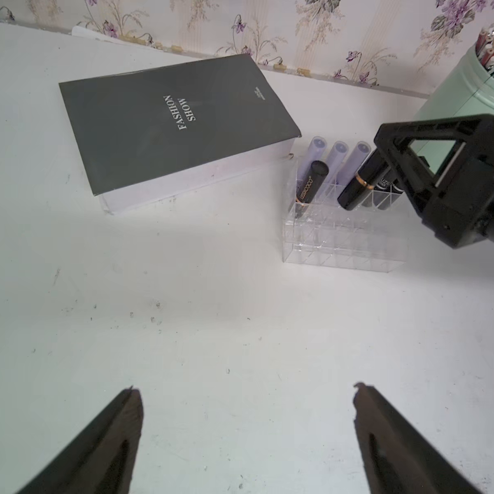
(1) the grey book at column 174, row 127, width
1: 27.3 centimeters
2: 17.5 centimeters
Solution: 2
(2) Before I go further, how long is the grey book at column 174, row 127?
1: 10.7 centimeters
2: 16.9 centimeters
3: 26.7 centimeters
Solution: 3
